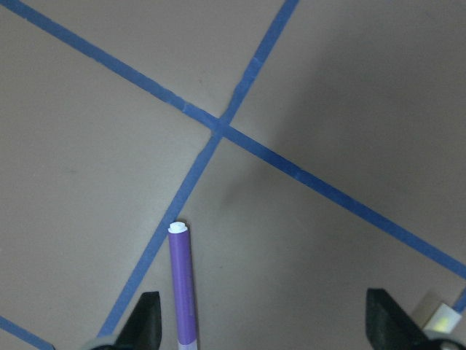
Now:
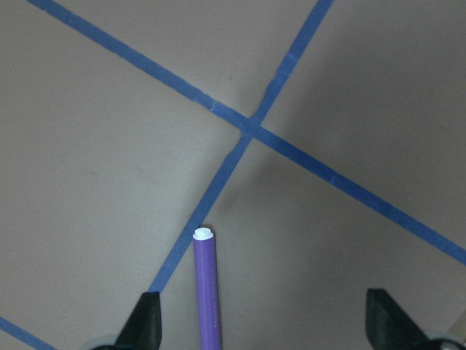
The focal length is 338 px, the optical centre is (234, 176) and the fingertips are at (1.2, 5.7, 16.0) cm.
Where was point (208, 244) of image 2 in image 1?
[182, 237]
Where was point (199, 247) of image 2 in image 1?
[174, 240]
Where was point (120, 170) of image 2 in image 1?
[98, 168]
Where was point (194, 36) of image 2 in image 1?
[165, 41]
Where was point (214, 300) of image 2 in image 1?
[189, 290]
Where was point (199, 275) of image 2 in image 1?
[174, 267]
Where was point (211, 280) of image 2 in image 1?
[186, 271]
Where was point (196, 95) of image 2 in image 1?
[169, 97]
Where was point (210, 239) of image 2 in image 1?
[185, 232]
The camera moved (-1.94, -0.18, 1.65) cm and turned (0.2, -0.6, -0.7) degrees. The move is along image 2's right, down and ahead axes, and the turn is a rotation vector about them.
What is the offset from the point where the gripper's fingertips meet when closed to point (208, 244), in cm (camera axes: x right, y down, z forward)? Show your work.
Same point in image 1: (182, 237)
Lens distortion: small
Without the rotation = (182, 237) rotated by (-0.2, 0.6, 0.7) degrees = (185, 238)
Disparity in x = 185 - 208 = -23 px
Pixels from centre = 185 - 234 = -49 px
Depth = (focal length * move right - pixels from centre * move ahead) / disparity = (338 * (-1.94) - (-49) * 1.65) / (-23) = (-655.72 - (-80.85)) / (-23) = -574.87 / (-23) = 25.0 cm
Right of the camera = (x - centre x) * depth / focal length = (208 - 234) * 25.0 / 338 = -1.9 cm
Down from the camera = (y - centre y) * depth / focal length = (244 - 176) * 25.0 / 338 = 5.0 cm
From the fingertips = (right, down, depth) - fingertips = (-1.9, 5.0, 25.0) - (1.2, 5.7, 16.0) = (-3.1, -0.7, 9.0) cm
Would the fingertips close on that exact spot? no
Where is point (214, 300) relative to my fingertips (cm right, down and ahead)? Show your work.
Same point in image 1: (189, 290)
Lens distortion: small
Without the rotation = (189, 290) rotated by (-0.2, 0.6, 0.7) degrees = (191, 291)
Disparity in x = 191 - 214 = -23 px
Pixels from centre = 191 - 234 = -43 px
Depth = (focal length * move right - pixels from centre * move ahead) / disparity = (338 * (-1.94) - (-43) * 1.65) / (-23) = (-655.72 - (-70.95)) / (-23) = -584.77 / (-23) = 25.4 cm
Right of the camera = (x - centre x) * depth / focal length = (214 - 234) * 25.4 / 338 = -1.5 cm
Down from the camera = (y - centre y) * depth / focal length = (300 - 176) * 25.4 / 338 = 9.3 cm
From the fingertips = (right, down, depth) - fingertips = (-1.5, 9.3, 25.4) - (1.2, 5.7, 16.0) = (-2.7, 3.6, 9.4) cm
Would the fingertips close on that exact spot? no
